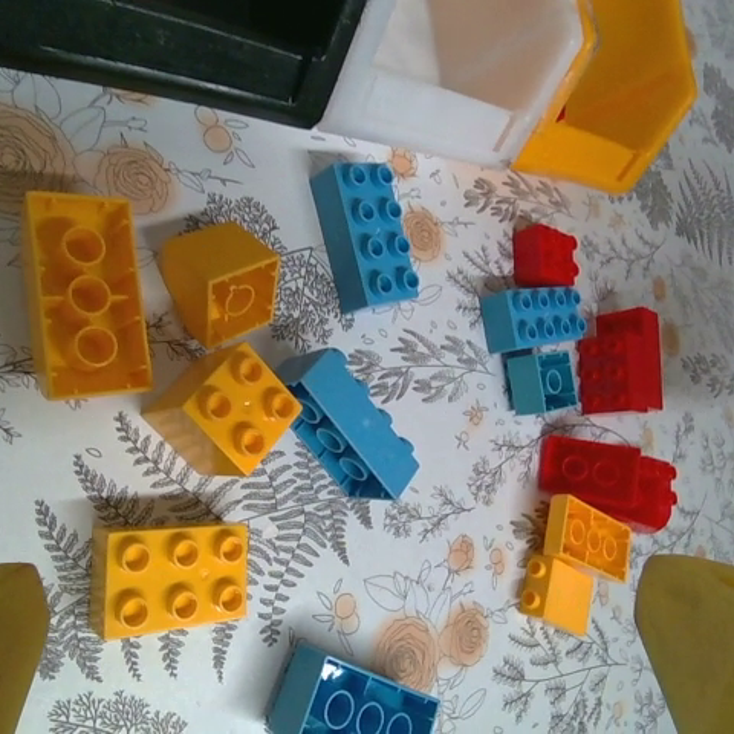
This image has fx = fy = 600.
**Question:** With respect to the gripper's fingertips, which is farther: the blue lego seen at [346, 431] or the blue brick seen at [360, 213]?
**Answer:** The blue brick.

**Question:** Which side of the white bin seen at [471, 72] is the blue brick seen at [360, 213] on in the image, left or right?
**Answer:** Left.

**Question:** Should the gripper go up or down in the frame to approach the white bin seen at [471, 72]?
**Answer:** Up.

